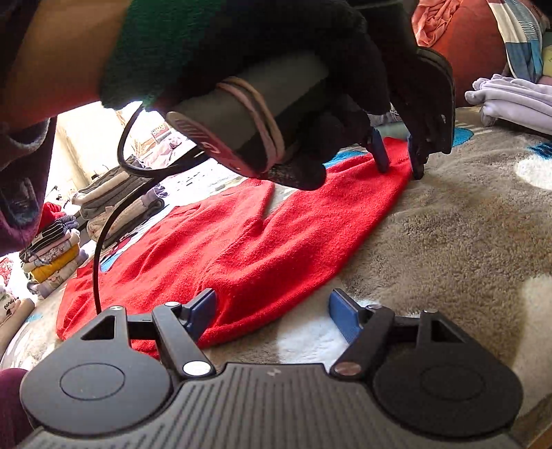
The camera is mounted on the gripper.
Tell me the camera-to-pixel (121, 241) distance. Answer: Approximately 22.0 in.
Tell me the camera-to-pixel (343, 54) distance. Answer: Approximately 3.3 in.
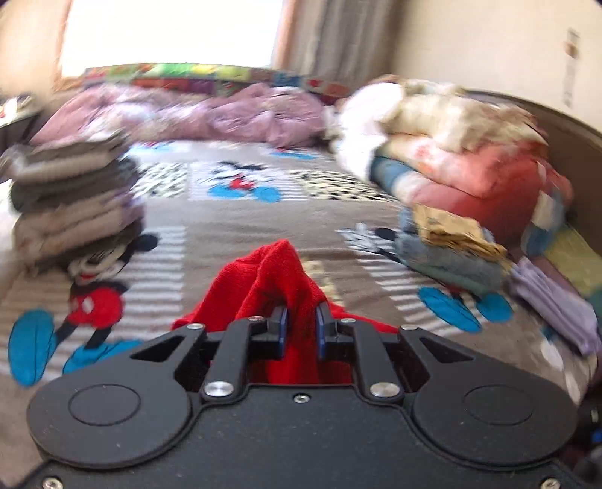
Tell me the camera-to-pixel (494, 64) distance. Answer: Approximately 37.1 in.
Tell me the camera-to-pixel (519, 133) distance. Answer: Approximately 24.2 in.
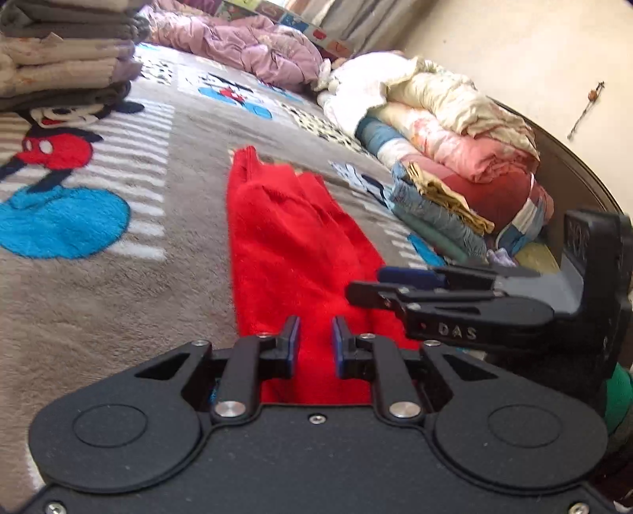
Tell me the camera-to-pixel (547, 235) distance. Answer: Approximately 33.6 in.
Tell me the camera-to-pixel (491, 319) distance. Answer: Approximately 4.8 in.
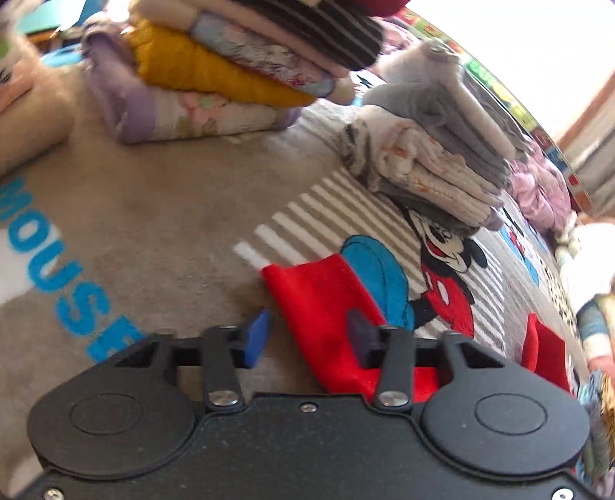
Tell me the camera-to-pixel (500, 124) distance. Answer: Approximately 11.0 in.
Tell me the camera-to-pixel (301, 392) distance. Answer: Approximately 5.4 in.
